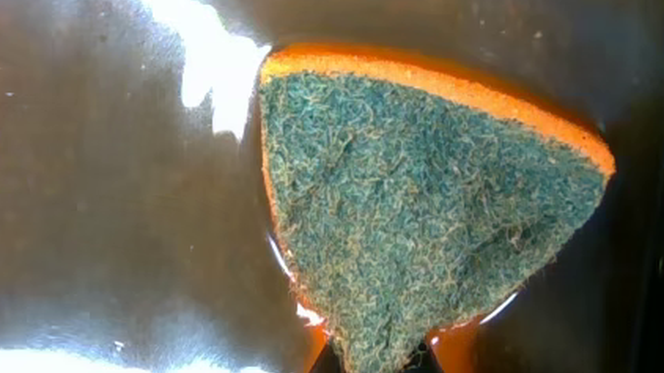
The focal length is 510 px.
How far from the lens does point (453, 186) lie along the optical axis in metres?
0.076

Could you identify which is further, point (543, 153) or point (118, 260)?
point (118, 260)

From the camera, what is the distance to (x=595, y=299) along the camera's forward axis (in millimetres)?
89

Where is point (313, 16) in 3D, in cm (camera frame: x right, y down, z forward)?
(-0.3, -3.2, 9.5)

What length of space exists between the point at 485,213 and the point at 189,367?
0.068 m

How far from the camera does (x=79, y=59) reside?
0.335ft

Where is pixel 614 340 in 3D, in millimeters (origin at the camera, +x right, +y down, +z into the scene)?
(52, 28, 89)

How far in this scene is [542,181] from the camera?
0.251 ft

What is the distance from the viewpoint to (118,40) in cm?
10.1

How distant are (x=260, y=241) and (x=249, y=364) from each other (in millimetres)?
24

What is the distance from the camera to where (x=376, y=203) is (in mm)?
78

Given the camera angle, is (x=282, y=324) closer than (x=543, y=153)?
No

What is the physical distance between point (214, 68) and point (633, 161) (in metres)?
0.080

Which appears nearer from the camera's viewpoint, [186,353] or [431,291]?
[431,291]

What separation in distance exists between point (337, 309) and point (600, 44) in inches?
2.63

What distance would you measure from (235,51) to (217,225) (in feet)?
0.108

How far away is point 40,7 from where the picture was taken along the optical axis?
10.2 cm

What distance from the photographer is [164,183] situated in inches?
4.01

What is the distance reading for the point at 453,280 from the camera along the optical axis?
77 mm

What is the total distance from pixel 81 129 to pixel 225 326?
47 millimetres

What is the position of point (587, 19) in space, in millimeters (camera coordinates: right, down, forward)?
(47, -31, 89)
